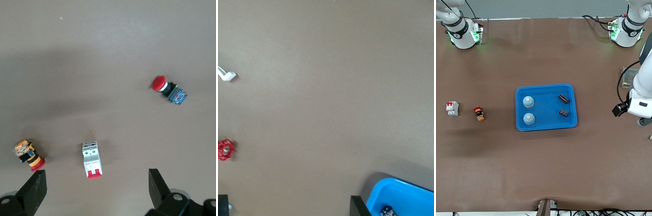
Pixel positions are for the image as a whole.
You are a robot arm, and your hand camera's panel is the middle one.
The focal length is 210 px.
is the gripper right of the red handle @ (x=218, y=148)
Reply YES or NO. YES
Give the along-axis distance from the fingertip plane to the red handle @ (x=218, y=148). 0.300 metres
